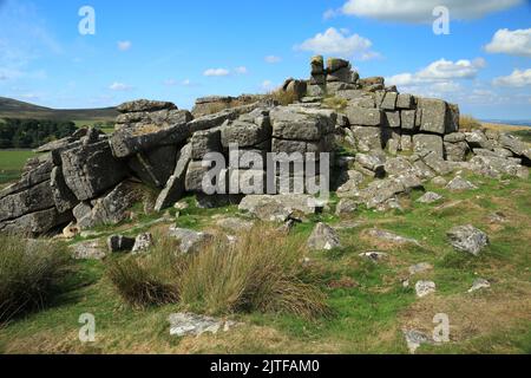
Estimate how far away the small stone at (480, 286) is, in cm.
783.6
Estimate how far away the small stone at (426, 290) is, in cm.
792.6
